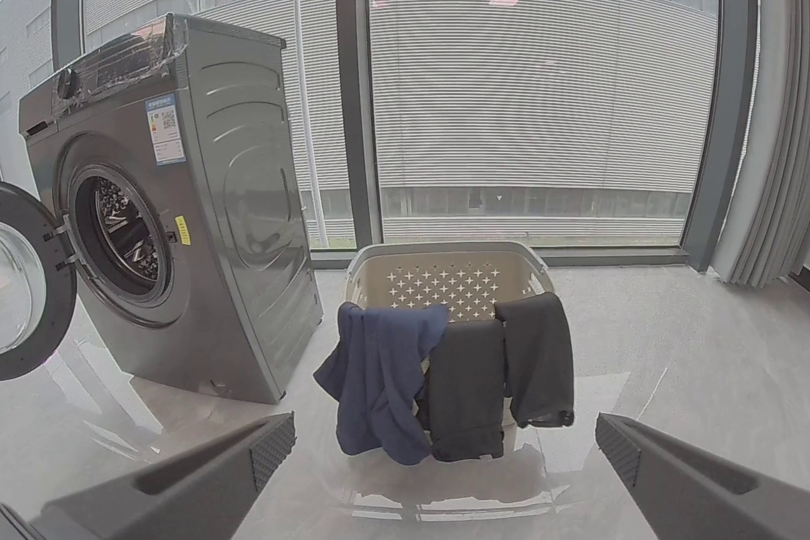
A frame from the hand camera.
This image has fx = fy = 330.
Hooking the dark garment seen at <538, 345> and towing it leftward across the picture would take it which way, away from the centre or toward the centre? toward the centre
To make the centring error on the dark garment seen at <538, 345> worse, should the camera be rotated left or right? left
